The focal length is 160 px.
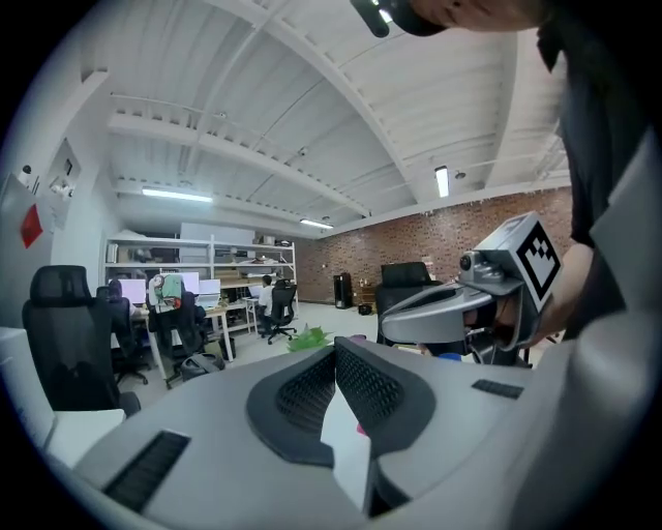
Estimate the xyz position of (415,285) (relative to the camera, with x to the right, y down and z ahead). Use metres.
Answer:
(0.584, 0.167, 1.035)

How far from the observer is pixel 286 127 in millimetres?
1537

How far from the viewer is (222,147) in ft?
4.696

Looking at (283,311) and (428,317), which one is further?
(283,311)

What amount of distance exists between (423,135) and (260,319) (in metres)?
3.977

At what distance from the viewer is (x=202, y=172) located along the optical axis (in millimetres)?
1908

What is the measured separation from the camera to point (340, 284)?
4682mm

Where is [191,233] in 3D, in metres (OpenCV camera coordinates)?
(-3.984, -0.801, 3.474)

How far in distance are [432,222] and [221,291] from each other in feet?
17.429

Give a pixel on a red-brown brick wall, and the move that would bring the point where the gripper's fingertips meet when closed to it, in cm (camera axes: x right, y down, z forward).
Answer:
(423, 243), offset (232.2, -52.2, 359.4)

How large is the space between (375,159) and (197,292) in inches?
139.62

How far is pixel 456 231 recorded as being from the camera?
3.238 m

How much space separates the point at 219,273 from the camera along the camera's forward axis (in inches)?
100.49

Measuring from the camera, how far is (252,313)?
110.67 inches

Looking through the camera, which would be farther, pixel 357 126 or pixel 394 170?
pixel 394 170

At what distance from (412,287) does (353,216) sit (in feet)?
13.792

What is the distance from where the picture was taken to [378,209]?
14.713 ft

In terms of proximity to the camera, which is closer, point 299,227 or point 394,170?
point 394,170
